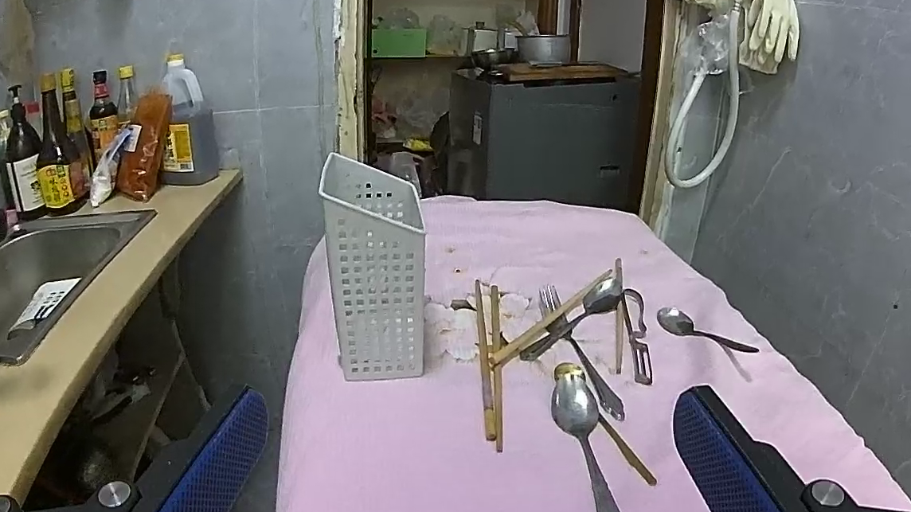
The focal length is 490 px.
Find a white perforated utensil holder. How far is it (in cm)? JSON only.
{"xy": [374, 232], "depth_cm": 34.4}
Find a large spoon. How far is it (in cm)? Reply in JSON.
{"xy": [604, 297], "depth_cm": 52.2}
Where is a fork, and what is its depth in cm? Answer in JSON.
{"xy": [608, 400], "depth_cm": 39.1}
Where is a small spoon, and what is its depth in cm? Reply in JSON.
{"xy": [670, 318], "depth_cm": 49.4}
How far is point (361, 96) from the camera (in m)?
0.965
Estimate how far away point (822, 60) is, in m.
0.678
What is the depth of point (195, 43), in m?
0.797
